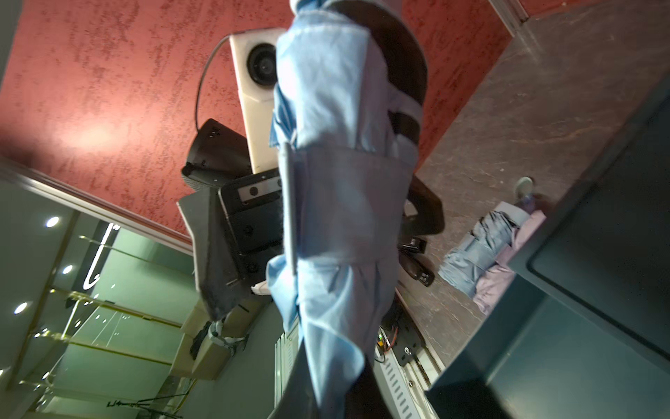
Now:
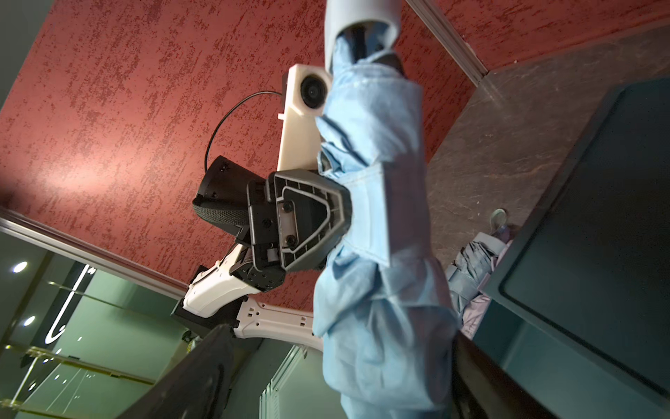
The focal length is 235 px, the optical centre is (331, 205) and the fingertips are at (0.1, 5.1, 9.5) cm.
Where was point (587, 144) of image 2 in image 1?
[656, 106]
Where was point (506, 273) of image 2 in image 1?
[536, 249]
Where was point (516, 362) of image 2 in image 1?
[535, 329]
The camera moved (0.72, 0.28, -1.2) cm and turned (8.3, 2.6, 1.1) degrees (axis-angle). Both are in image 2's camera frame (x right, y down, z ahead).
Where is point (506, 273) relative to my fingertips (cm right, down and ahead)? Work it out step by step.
Match in image 1: (536, 249)
Lens distortion: small
Without the rotation = (536, 249) rotated by (-8.3, -2.6, -1.1) degrees = (526, 279)
Shift in x = 526 - 506 = 20 px
Pixels from centre = 526 - 331 = 195 px
Depth = (focal length * move right - pixels from centre * move ahead) / shift = (235 * 0.72 - 195 * (-1.2)) / 20 = (169.2 - (-234)) / 20 = 403.2 / 20 = 20.2 cm
Right of the camera: about 15.1 cm
Down from the camera: about 5.5 cm
From the fingertips = (right, down, depth) - fingertips = (15.1, 5.5, 20.2) - (0.1, 5.1, 9.5) = (15.0, 0.4, 10.7) cm
Between the fingers? no
